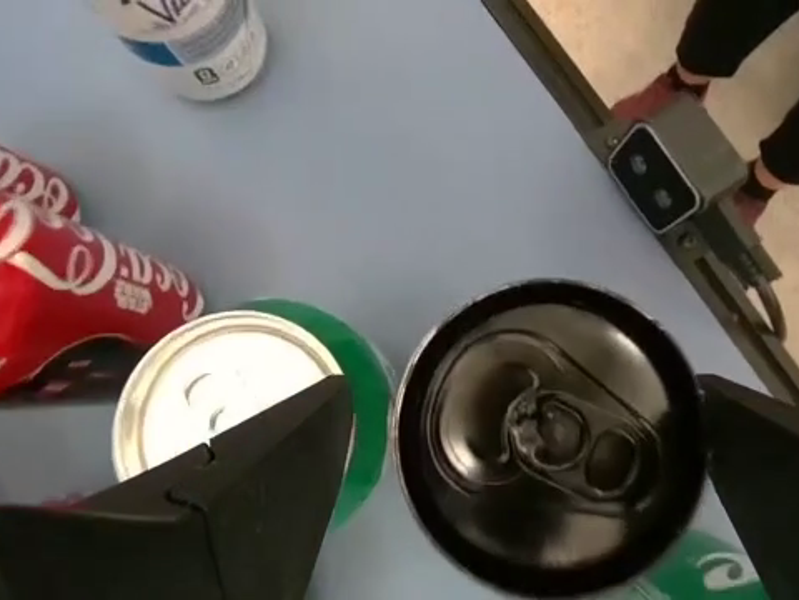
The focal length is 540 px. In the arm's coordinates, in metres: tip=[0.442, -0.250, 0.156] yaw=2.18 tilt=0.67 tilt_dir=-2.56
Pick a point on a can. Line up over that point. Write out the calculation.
Can: pixel (198, 39)
Going straight down, the gripper lands at: (522, 399)
Gap right in the picture ≈ -0.121 m
Gap up in the picture ≈ 0.158 m
Picture right, in the arm's axes = (cos(yaw), sin(yaw)) = (cos(2.18), sin(2.18)) = (-0.572, 0.820)
Picture up, in the arm's axes = (-sin(yaw), cos(yaw)) = (-0.820, -0.572)
Move = gap right * picture right + gap up * picture up = -0.121 * (-0.572, 0.820) + 0.158 * (-0.820, -0.572) = (-0.060, -0.190) m
New position = tip + move = (0.442, -0.250) + (-0.060, -0.190) = (0.382, -0.440) m
Distance to move = sqrt((-0.060)^2 + (-0.190)^2) = 0.199 m
Lined up already (within 0.02 m)? 0.199 >= 0.02, so no
